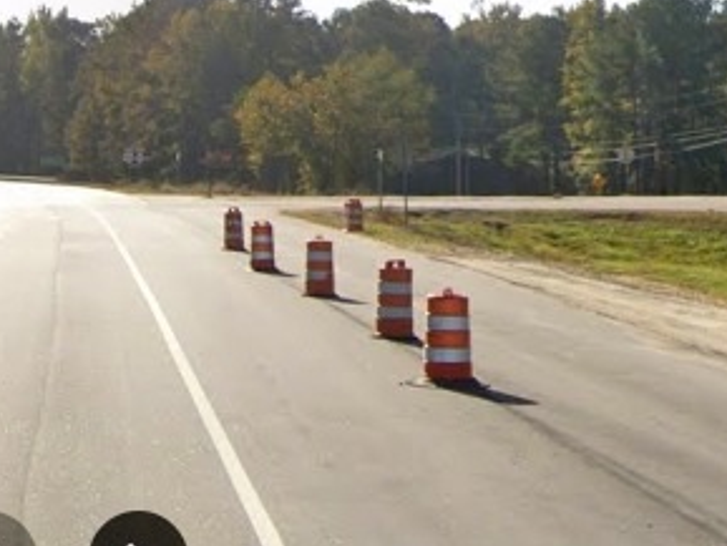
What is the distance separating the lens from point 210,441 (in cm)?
1310

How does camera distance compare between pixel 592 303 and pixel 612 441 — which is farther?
pixel 592 303

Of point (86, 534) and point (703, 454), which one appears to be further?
point (703, 454)

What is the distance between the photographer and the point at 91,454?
12314 millimetres

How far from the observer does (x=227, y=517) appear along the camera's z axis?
1012 centimetres

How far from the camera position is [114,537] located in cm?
946

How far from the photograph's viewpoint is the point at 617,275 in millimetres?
41159

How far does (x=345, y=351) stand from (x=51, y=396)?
5.48 metres

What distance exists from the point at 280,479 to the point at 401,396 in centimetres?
490

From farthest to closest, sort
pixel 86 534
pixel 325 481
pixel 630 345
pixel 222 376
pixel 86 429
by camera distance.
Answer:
pixel 630 345 → pixel 222 376 → pixel 86 429 → pixel 325 481 → pixel 86 534

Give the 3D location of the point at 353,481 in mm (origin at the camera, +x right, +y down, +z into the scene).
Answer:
(-75, 1444, 11483)

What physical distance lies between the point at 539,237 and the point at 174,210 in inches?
816

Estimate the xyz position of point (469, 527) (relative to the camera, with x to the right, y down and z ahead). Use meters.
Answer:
(0.63, 1.53, 10.03)

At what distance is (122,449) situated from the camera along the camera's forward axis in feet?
41.3

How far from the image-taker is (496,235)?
60700 mm

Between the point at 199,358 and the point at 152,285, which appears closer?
the point at 199,358

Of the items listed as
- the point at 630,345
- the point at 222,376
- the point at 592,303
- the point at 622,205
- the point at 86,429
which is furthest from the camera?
the point at 622,205

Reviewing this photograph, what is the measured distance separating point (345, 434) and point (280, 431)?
1.80ft

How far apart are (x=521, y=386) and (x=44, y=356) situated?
571 centimetres

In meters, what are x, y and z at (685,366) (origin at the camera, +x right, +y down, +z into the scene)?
(3.89, 1.12, 20.37)

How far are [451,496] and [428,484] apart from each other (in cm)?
47

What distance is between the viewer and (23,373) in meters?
17.5

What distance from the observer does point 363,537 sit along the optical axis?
31.7ft
